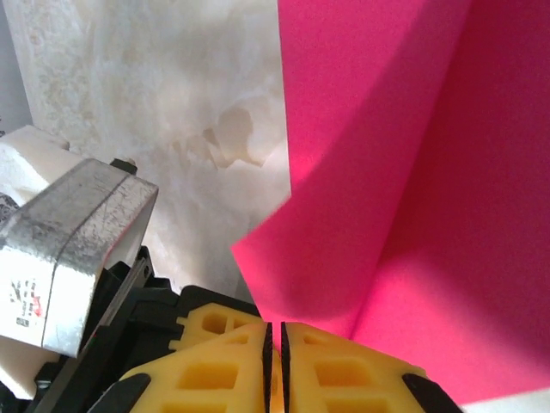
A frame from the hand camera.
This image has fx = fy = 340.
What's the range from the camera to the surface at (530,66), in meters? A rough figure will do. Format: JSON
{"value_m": 0.07}
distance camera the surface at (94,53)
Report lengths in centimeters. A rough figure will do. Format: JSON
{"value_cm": 26}
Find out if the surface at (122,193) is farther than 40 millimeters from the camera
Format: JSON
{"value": true}
